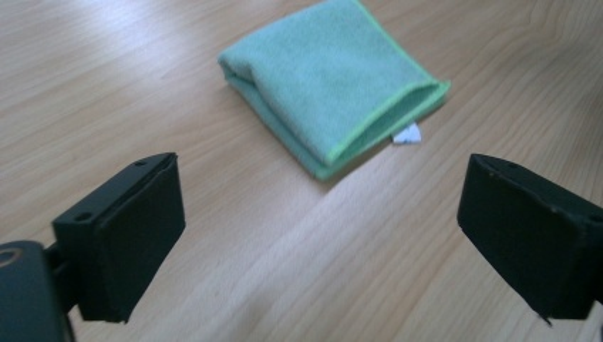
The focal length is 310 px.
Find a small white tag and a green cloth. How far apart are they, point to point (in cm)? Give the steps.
Small white tag: at (408, 137), depth ≈ 21.3 cm
Green cloth: at (332, 83), depth ≈ 20.5 cm
Gap in the image plane ≈ 6.4 cm
Depth gap = 21.3 - 20.5 = 0.8 cm
Total distance = sqrt(gap in the image plane^2 + depth gap^2) = sqrt(6.4^2 + 0.8^2) = 6.4 cm
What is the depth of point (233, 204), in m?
0.19
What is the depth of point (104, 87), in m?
0.23
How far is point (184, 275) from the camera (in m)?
0.17
